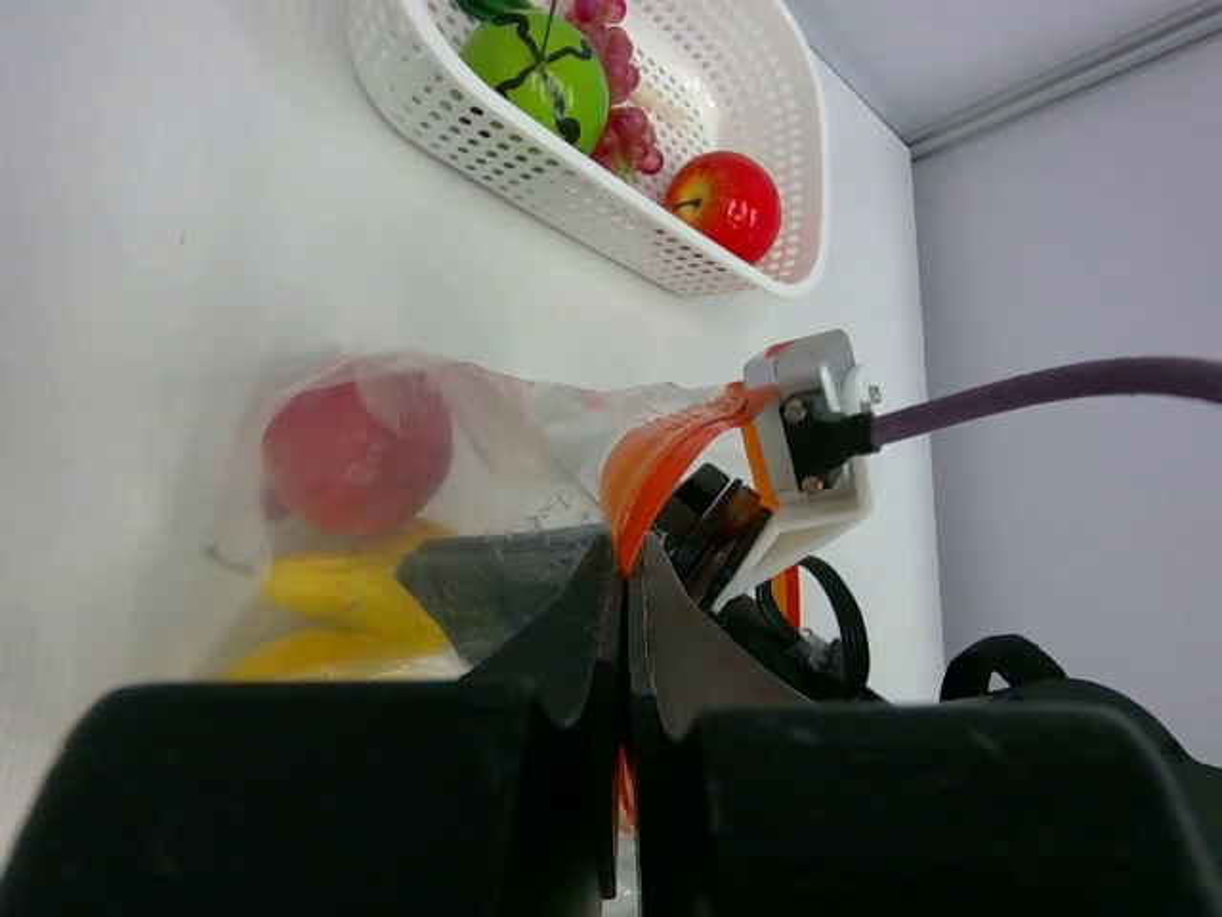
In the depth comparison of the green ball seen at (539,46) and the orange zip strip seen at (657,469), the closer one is the orange zip strip.
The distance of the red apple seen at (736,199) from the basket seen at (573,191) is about 5.3 inches.
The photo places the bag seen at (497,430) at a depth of 14.9 inches.
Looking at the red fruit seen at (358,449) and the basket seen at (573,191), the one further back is the basket.
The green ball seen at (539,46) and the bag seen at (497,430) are 7.5 inches apart.
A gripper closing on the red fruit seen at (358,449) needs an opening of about 3.2 inches.
